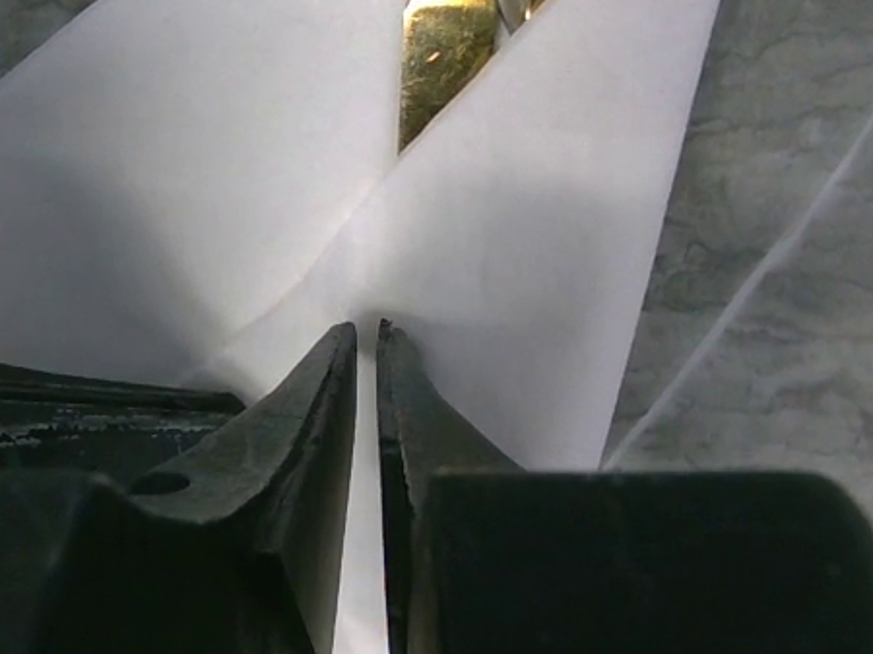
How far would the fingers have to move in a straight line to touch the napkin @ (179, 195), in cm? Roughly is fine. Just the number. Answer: 5
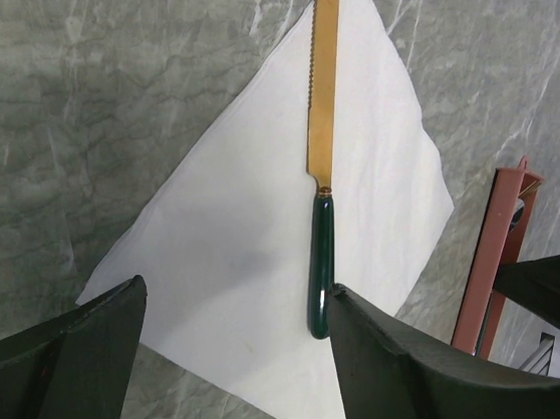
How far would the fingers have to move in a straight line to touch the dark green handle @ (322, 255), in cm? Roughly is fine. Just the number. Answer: 8
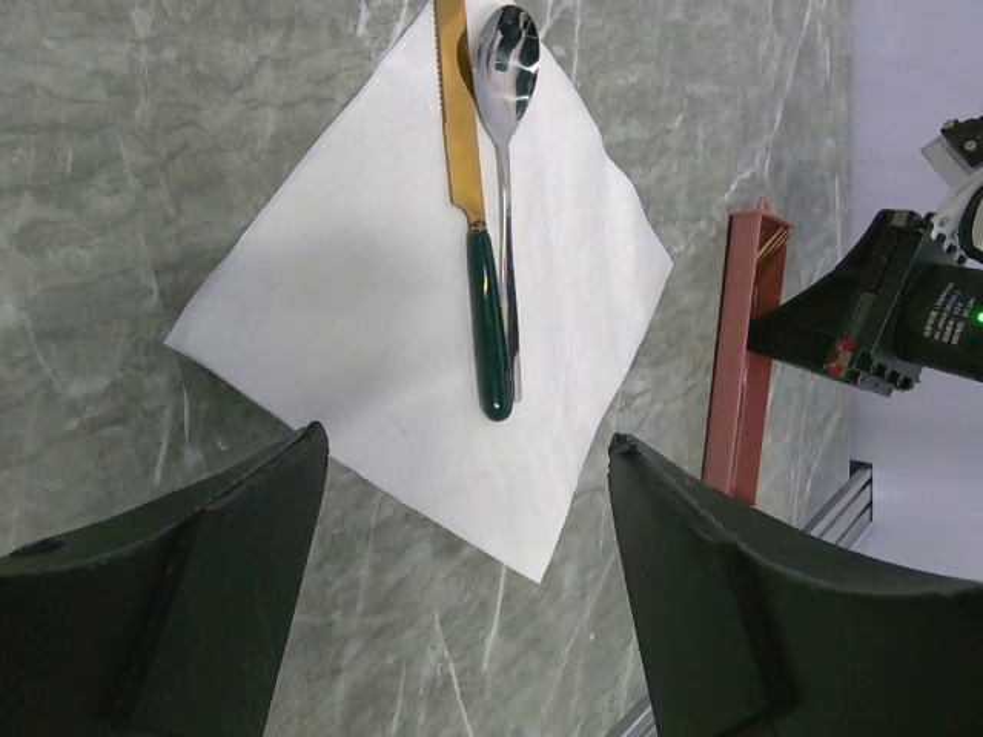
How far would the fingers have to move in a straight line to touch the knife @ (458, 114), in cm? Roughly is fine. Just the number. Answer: 16
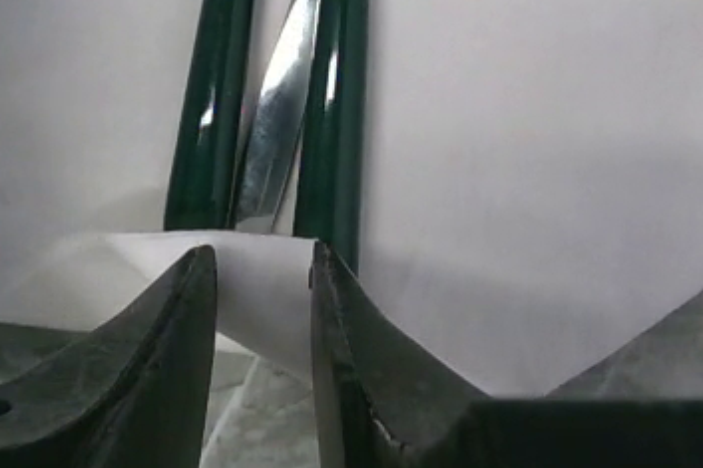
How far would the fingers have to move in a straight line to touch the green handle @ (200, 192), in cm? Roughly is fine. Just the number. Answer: 3
